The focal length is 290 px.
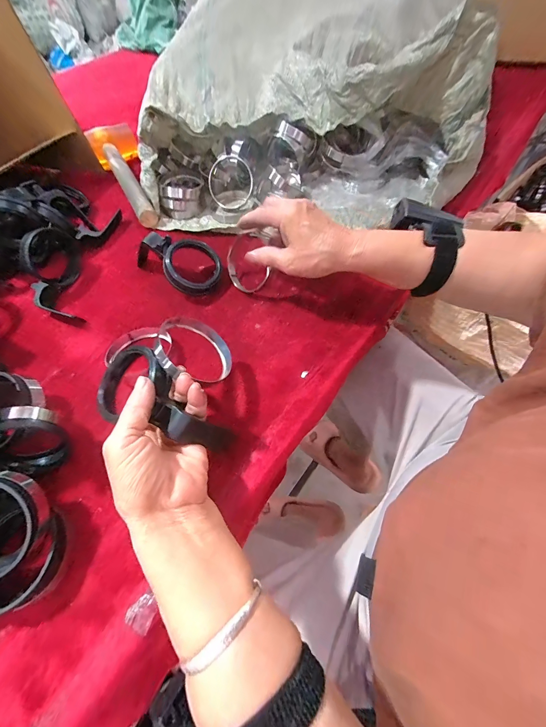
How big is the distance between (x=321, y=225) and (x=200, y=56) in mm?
599

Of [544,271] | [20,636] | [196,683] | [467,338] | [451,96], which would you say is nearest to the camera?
[196,683]

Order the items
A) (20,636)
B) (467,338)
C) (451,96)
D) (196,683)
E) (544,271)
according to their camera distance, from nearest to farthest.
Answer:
(196,683) → (20,636) → (544,271) → (451,96) → (467,338)

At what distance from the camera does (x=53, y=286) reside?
1.287 feet

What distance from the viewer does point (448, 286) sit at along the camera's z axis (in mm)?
291

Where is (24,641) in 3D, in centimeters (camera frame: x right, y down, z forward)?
(-18.1, 20.3, 21.3)

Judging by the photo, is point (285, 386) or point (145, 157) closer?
point (285, 386)

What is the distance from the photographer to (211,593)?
0.178 meters

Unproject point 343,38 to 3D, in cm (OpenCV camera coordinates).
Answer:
(12.1, -56.3, 50.6)

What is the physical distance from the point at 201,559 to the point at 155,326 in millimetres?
261

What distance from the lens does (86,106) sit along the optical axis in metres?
1.003

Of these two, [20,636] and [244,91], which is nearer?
[20,636]

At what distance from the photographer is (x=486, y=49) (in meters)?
0.355

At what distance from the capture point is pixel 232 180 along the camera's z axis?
1.610 ft

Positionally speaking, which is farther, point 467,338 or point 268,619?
point 467,338

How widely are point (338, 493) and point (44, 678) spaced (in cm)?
80.0

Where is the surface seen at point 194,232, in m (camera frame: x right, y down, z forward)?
(-0.121, -0.203, 0.452)

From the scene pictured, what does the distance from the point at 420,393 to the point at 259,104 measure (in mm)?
561

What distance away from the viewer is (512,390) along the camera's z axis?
0.897 feet

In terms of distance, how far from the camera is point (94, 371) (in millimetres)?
338

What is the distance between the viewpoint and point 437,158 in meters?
0.456

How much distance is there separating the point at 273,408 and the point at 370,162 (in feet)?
1.488

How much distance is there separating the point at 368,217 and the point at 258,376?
31.2 cm
